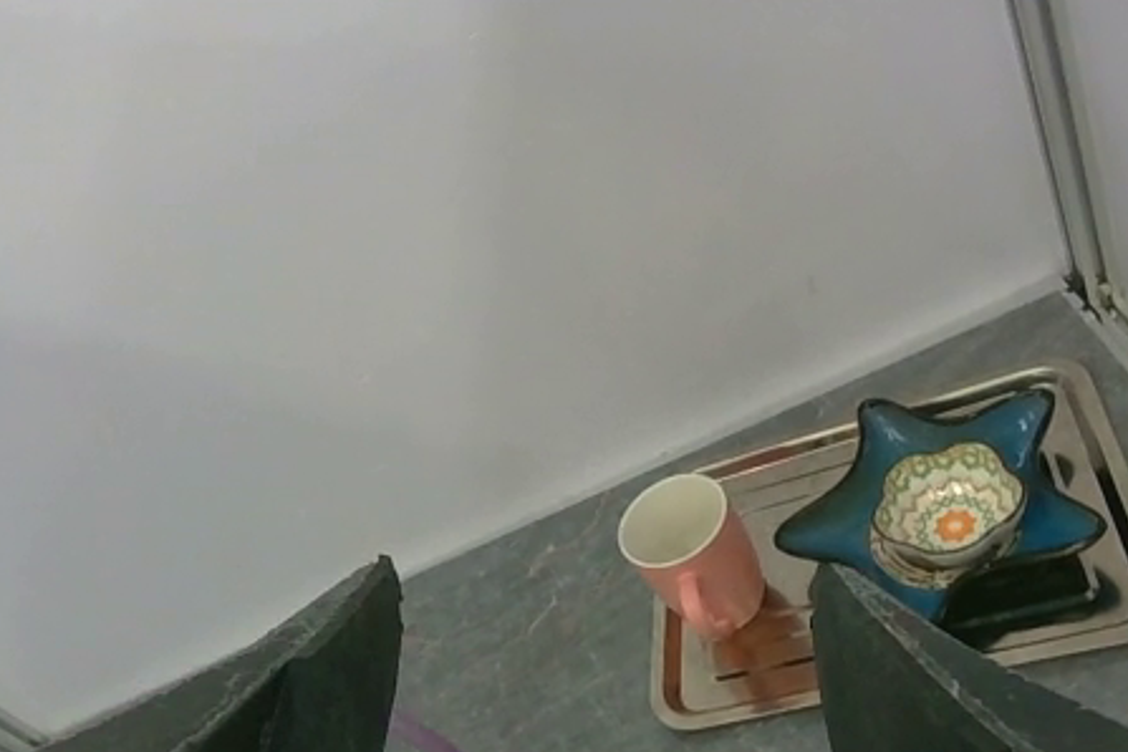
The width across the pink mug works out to 7.2 centimeters.
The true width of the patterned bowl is 9.8 centimeters.
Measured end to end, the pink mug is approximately 11.7 centimeters.
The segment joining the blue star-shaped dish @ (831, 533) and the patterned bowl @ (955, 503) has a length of 8.7 centimeters.
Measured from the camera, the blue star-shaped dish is 70.5 centimeters away.
